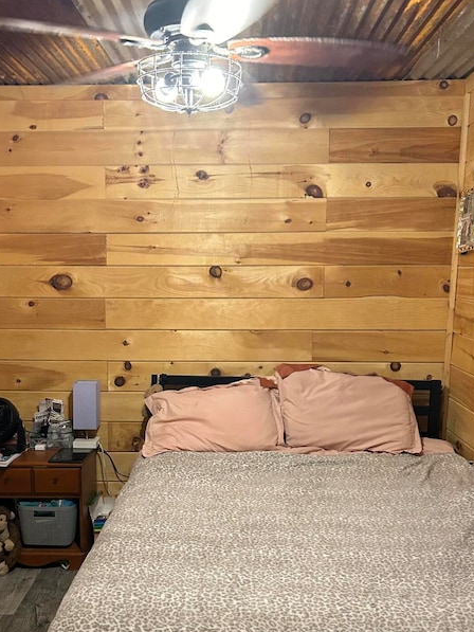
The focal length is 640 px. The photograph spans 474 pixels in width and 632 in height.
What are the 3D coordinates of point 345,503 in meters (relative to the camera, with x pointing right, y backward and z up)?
(0.40, -2.37, -0.70)

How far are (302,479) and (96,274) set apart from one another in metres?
1.55

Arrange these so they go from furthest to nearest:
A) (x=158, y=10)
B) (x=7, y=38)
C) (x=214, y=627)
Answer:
1. (x=7, y=38)
2. (x=158, y=10)
3. (x=214, y=627)

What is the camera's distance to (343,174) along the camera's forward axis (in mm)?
3370

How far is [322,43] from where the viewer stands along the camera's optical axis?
2.50m

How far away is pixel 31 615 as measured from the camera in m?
2.61

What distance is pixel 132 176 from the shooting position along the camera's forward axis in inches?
132

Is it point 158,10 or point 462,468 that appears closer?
point 158,10

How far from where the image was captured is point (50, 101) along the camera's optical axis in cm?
335

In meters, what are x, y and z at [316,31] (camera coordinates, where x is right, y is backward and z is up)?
(0.30, -2.59, 1.10)

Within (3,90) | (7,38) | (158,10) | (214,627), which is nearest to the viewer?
(214,627)

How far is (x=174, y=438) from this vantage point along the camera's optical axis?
2.97 meters

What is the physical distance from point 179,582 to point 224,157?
2.26 meters

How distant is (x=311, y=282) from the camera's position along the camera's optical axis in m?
3.40

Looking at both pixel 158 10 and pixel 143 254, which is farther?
pixel 143 254

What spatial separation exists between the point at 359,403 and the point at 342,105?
1.50 meters

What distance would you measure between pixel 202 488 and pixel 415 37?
78.4 inches

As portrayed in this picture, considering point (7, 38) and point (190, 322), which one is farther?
point (190, 322)

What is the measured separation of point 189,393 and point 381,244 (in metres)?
1.25

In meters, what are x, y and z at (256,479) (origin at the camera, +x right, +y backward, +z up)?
(0.08, -2.61, -0.67)

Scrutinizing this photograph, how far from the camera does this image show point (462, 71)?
3213 mm

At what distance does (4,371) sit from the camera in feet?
11.1

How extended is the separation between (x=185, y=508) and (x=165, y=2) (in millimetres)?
1653
